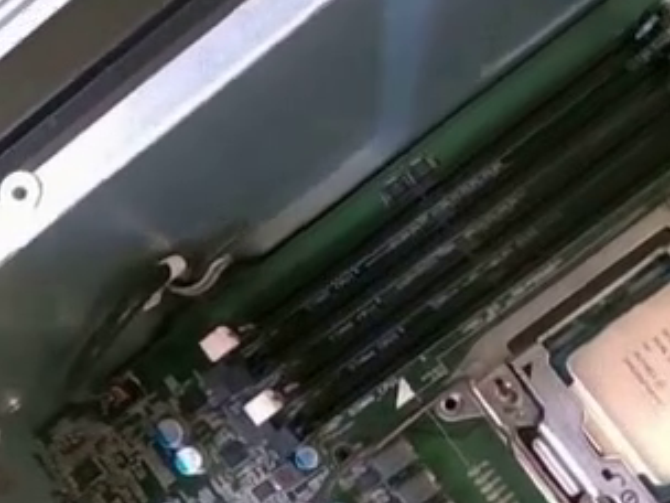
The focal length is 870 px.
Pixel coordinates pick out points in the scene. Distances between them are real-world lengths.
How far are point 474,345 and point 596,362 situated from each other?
0.031 metres

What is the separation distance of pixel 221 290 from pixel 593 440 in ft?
0.350

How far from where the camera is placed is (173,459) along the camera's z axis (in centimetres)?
23.8

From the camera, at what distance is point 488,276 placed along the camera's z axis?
0.796 feet

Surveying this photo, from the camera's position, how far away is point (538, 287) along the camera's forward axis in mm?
241

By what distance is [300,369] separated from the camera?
239 mm

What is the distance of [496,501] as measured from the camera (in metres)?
0.234

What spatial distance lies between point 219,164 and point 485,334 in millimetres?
102

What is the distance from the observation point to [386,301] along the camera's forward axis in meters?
0.242

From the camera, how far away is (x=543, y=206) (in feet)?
0.792

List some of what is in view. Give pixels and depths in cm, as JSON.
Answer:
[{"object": "green motherboard", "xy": [256, 497], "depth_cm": 23.6}]

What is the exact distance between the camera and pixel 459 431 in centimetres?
23.7

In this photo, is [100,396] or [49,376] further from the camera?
[100,396]

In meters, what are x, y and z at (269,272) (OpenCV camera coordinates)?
(-0.018, 0.006, 0.244)

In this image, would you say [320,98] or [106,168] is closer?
[106,168]

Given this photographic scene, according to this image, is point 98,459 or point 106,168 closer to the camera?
point 106,168

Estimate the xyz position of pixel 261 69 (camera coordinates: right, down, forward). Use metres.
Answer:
(-0.009, -0.020, 0.103)

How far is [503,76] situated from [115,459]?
5.94 inches
